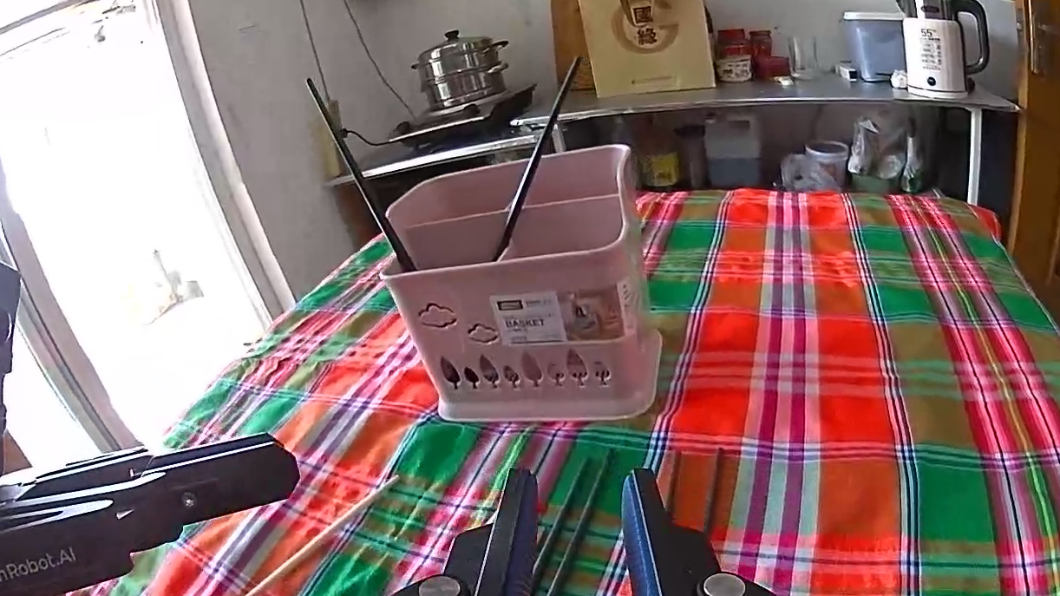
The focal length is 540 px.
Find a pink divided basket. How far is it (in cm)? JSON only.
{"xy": [546, 331], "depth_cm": 29.4}
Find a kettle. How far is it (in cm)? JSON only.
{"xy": [937, 69], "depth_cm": 80.6}
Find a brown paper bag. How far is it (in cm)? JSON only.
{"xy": [644, 22], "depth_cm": 112.4}
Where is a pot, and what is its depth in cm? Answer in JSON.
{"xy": [460, 73], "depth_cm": 129.2}
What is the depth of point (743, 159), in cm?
136.7
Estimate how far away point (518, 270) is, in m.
0.273
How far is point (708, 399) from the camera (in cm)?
30.9
